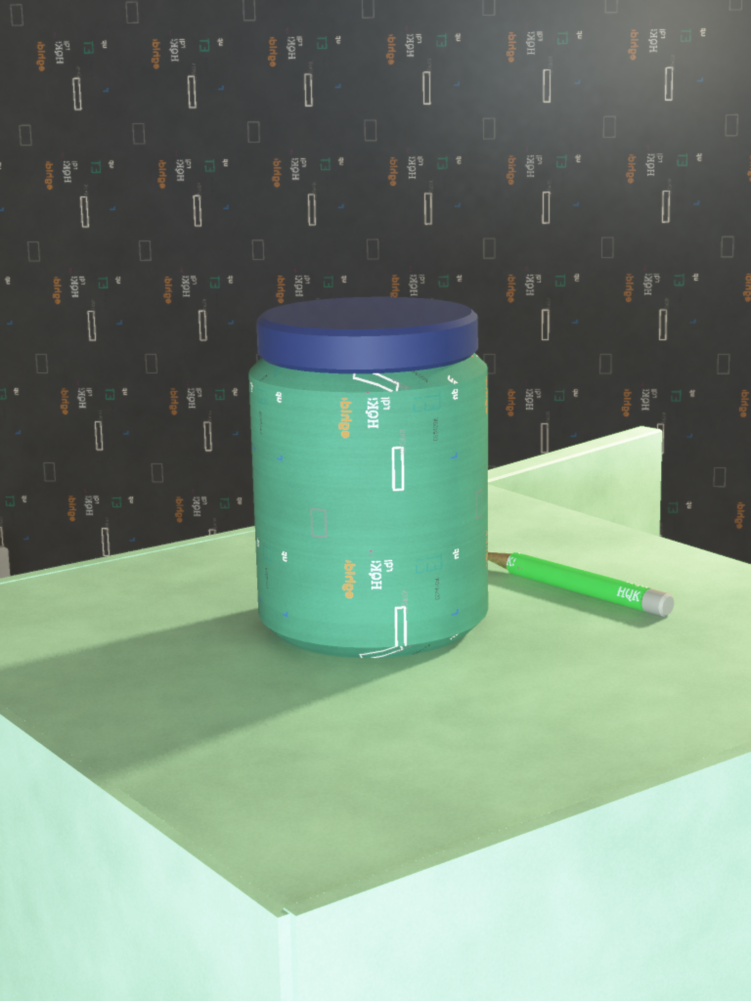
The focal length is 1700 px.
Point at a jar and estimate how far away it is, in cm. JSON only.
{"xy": [370, 474], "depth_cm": 56.9}
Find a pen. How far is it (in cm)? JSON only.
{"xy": [586, 583], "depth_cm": 64.9}
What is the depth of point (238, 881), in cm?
43.7
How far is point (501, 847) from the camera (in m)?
0.454
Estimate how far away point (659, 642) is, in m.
0.602
